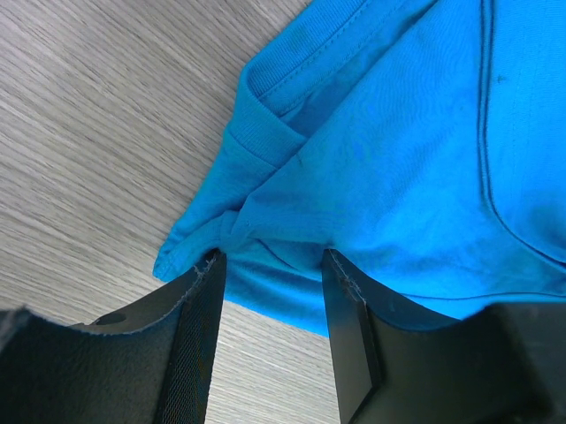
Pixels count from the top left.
direct distance the spot at (x=87, y=84)–the spot at (x=439, y=121) (mm) = 130
3D distance between the spot at (x=524, y=131) and the spot at (x=495, y=279) (mm) = 81
depth separation the spot at (x=87, y=84) to the spot at (x=524, y=131) (mm) = 32
the spot at (x=214, y=71) to the spot at (x=254, y=97) dist (mm) = 17
